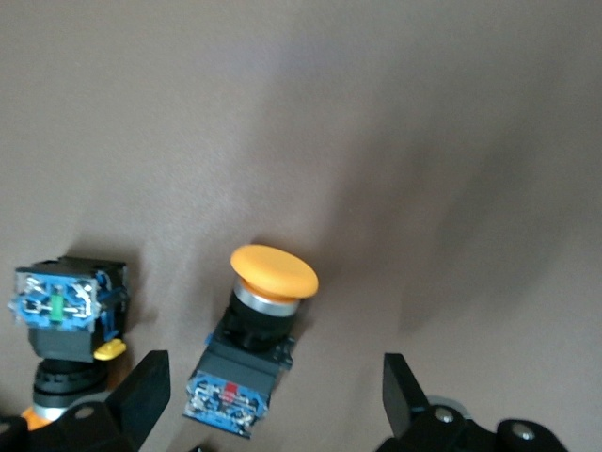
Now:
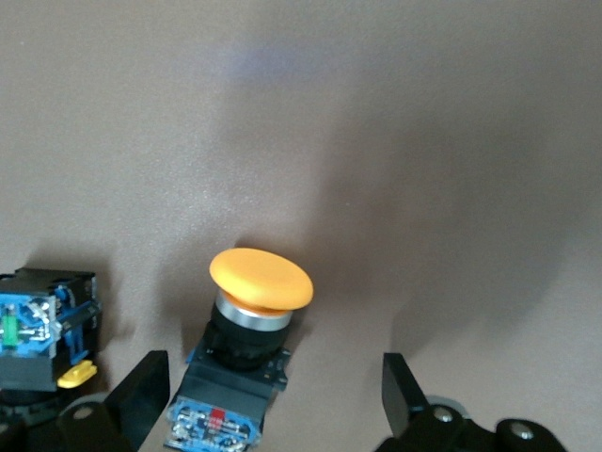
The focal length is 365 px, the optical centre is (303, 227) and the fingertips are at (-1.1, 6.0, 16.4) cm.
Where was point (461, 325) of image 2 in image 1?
[455, 313]
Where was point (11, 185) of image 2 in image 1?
[58, 184]
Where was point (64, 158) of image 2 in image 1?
[105, 162]
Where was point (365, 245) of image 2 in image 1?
[367, 245]
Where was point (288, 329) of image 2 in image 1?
[295, 317]
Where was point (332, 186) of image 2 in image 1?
[339, 194]
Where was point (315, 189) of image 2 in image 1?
[323, 196]
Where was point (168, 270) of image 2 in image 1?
[190, 263]
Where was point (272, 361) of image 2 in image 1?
[279, 345]
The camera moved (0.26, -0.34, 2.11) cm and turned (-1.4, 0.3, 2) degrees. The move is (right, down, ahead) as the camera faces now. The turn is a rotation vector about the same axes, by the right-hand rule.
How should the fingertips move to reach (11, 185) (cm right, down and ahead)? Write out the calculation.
Same point in image 1: (58, 184)
Lens distortion: small
Corrected for the turn = (58, 184) rotated by (1.4, -0.3, -2) degrees = (53, 183)
Shift in x = 53 − 11 = 42 px
Pixels from centre = 53 − 303 = -250 px
Depth = (focal length × move right − pixels from centre × move ahead) / shift = (365 × 0.26 − (-250) × 2.11) / 42 = (94.9 − (-527.5)) / 42 = 622.4 / 42 = 14.8 cm
Right of the camera ≈ -12.0 cm
Down from the camera ≈ -1.7 cm
Offset = (right, down, depth) − fingertips = (-12.0, -1.7, 14.8) − (-1.1, 6.0, 16.4) = (-10.9, -7.7, -1.6) cm
If I closed now, would that point be between the fingertips? no
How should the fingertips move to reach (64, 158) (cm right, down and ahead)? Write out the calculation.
Same point in image 1: (105, 162)
Lens distortion: small
Corrected for the turn = (105, 162) rotated by (1.4, -0.3, -2) degrees = (99, 160)
Shift in x = 99 − 64 = 35 px
Pixels from centre = 99 − 303 = -204 px
Depth = (focal length × move right − pixels from centre × move ahead) / shift = (365 × 0.26 − (-204) × 2.11) / 35 = (94.9 − (-430.44)) / 35 = 525.34 / 35 = 15.0 cm
Right of the camera = (x − centre x) × depth / focal length = (64 − 303) × 15.0 / 365 = -9.8 cm
Down from the camera = (y − centre y) × depth / focal length = (158 − 227) × 15.0 / 365 = -2.8 cm
Offset = (right, down, depth) − fingertips = (-9.8, -2.8, 15.0) − (-1.1, 6.0, 16.4) = (-8.7, -8.8, -1.4) cm
If I closed now, would that point be between the fingertips? no
